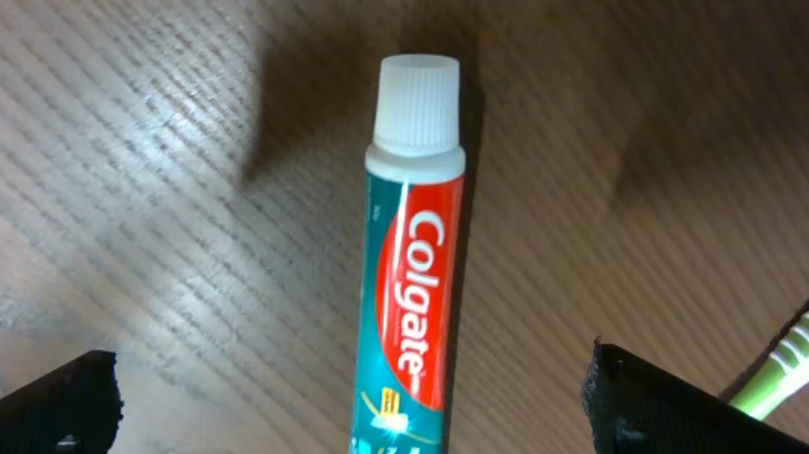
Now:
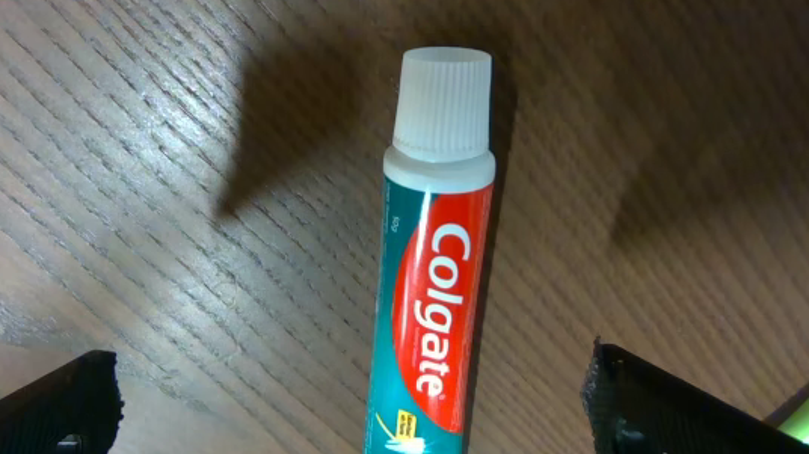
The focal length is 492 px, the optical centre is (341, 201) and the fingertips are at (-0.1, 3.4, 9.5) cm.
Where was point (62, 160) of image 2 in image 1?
[71, 160]
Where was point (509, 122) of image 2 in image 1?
[478, 119]
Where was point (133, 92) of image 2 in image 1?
[137, 96]
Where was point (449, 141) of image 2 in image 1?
[422, 137]
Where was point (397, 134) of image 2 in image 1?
[377, 132]
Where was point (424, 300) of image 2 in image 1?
[404, 283]
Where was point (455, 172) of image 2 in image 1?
[429, 165]
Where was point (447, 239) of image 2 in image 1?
[423, 225]
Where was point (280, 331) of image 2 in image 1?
[272, 318]
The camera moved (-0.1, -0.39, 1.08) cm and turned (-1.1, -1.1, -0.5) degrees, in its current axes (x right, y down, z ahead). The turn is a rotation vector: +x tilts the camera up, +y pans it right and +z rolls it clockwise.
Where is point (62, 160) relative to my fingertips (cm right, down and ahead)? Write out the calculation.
Same point in image 1: (71, 160)
Lens distortion: small
With the camera's turn undone = (71, 160) rotated by (1.1, 1.1, 0.5) degrees = (83, 149)
Disparity in x = 83 − 62 = 21 px
Pixels from centre = 83 − 341 = -258 px
Depth = (focal length × move right − pixels from centre × move ahead) / disparity = (492 × (-0.1) − (-258) × 1.08) / 21 = (-49.2 − (-278.64)) / 21 = 229.44 / 21 = 10.9 cm
Right of the camera = (x − centre x) × depth / focal length = (62 − 341) × 10.9 / 492 = -6.2 cm
Down from the camera = (y − centre y) × depth / focal length = (160 − 201) × 10.9 / 492 = -0.9 cm
From the fingertips = (right, down, depth) − fingertips = (-6.2, -0.9, 10.9) − (-0.1, 3.4, 9.5) = (-6.1, -4.3, 1.4) cm
Between the fingers? no
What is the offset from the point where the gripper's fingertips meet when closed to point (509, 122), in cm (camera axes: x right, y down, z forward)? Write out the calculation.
Same point in image 1: (478, 119)
Lens distortion: small
With the camera's turn undone = (478, 119) rotated by (1.1, 1.1, 0.5) degrees = (489, 110)
Disparity in x = 489 − 509 = -20 px
Pixels from centre = 489 − 341 = 148 px
Depth = (focal length × move right − pixels from centre × move ahead) / disparity = (492 × (-0.1) − 148 × 1.08) / (-20) = (-49.2 − 159.84) / (-20) = -209.04 / (-20) = 10.5 cm
Right of the camera = (x − centre x) × depth / focal length = (509 − 341) × 10.5 / 492 = 3.6 cm
Down from the camera = (y − centre y) × depth / focal length = (122 − 201) × 10.5 / 492 = -1.7 cm
From the fingertips = (right, down, depth) − fingertips = (3.6, -1.7, 10.5) − (-0.1, 3.4, 9.5) = (3.7, -5.1, 1.0) cm
Between the fingers? no
